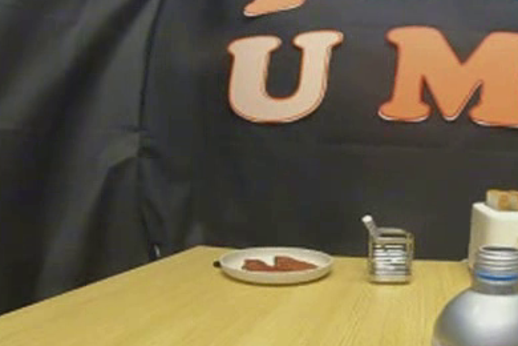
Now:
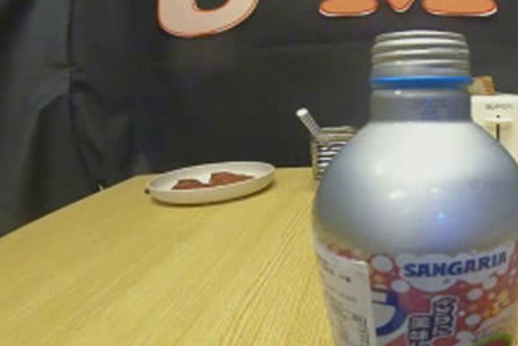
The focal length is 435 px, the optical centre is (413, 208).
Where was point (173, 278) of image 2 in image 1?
[263, 345]
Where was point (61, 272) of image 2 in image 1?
[152, 328]
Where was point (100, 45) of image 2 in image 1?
[170, 116]
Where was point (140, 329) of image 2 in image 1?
out of view
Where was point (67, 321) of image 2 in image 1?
out of view
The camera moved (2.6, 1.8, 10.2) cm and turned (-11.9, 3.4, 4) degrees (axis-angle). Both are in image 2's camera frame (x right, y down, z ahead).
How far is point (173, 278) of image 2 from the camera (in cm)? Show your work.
In image 1: (263, 345)
Lens distortion: too large to triangulate
Depth ≈ 29.9 cm
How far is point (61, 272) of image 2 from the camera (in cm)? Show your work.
In image 1: (152, 328)
Lens distortion: too large to triangulate
Depth ≈ 30.0 cm
